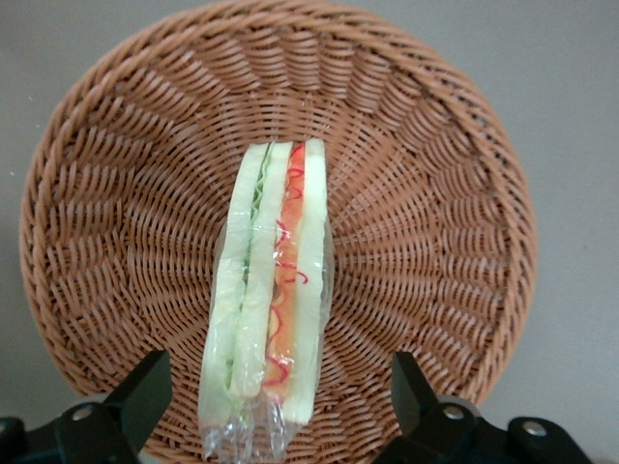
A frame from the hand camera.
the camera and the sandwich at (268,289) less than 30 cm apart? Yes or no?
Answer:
yes
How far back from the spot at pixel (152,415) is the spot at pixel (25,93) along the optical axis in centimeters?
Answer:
11.5 cm
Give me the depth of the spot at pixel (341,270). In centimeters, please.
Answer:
25.2 cm
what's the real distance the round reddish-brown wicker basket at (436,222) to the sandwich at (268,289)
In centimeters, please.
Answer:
13.8 cm
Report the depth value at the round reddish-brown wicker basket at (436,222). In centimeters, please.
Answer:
25.3 cm
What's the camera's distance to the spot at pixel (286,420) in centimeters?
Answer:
15.3 cm
